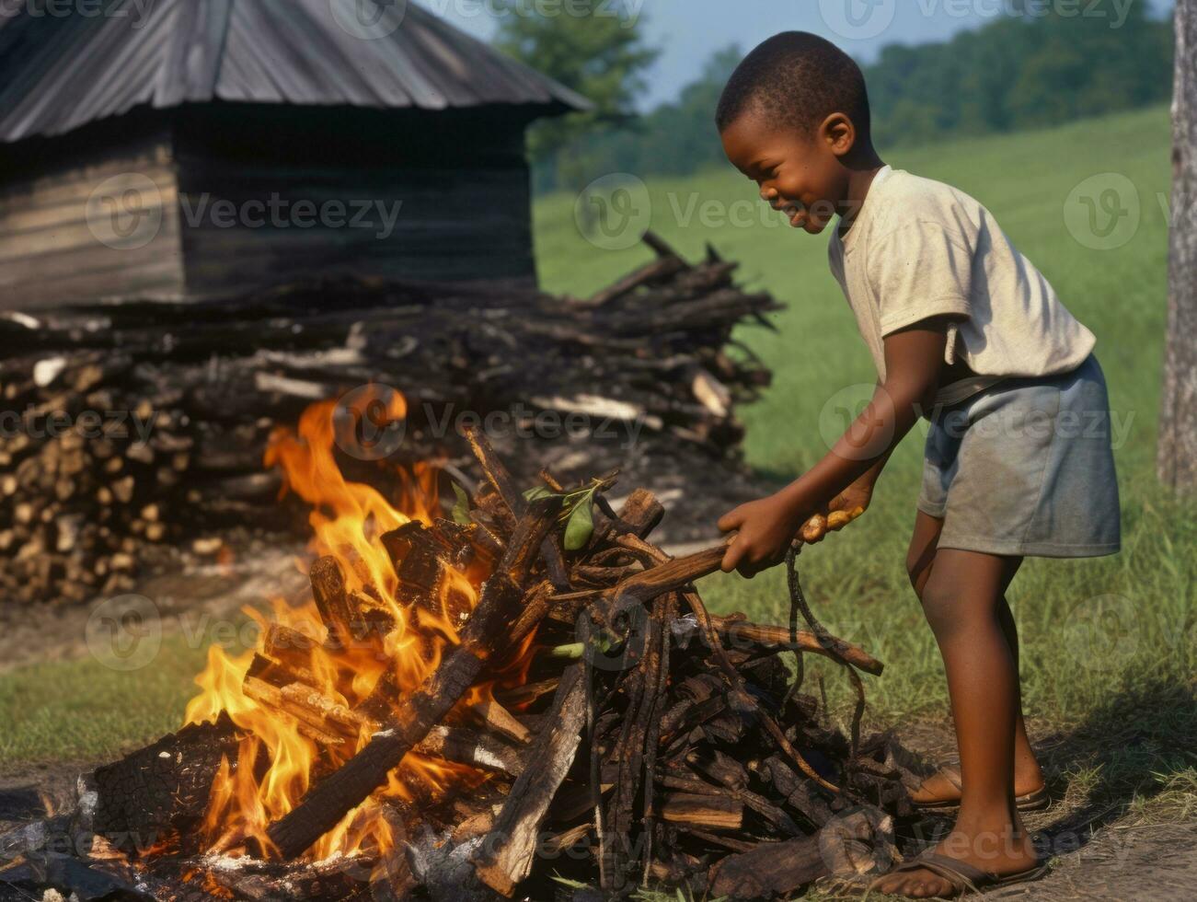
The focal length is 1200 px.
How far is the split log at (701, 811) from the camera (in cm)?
305.7
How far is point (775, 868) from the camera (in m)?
2.943
